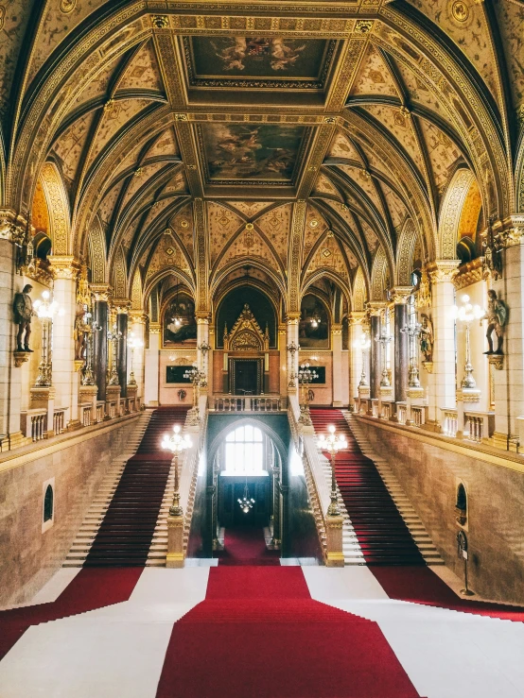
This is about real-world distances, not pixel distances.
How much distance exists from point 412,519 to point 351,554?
2.50m

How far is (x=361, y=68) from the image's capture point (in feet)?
38.4

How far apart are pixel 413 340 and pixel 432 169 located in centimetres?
654

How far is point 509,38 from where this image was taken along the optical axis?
8.92 m

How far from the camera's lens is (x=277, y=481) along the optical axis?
1017 inches

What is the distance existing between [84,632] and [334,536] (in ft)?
27.5

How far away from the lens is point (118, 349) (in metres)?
20.5

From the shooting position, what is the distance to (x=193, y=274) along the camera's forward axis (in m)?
23.4

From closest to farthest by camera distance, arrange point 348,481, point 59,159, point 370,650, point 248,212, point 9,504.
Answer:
point 370,650
point 9,504
point 59,159
point 348,481
point 248,212

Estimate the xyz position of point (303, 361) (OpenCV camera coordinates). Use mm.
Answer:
(2335, 698, 29078)

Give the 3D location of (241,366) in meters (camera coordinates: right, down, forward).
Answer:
(-1.13, 1.00, 28.56)

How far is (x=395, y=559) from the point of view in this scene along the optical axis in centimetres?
1307

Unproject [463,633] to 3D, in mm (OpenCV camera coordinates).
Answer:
(2099, 2959, 5324)

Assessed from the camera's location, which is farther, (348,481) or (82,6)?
(348,481)

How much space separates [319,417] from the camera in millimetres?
22188

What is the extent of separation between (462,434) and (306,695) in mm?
8727

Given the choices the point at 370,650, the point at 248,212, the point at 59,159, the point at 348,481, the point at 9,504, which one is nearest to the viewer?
the point at 370,650

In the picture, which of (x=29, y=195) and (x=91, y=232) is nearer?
(x=29, y=195)

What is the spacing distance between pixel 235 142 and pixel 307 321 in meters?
14.7

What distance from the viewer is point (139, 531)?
14109 millimetres

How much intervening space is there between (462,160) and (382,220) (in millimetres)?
5281

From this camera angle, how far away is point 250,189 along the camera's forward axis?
1933cm

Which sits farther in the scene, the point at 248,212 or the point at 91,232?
the point at 248,212
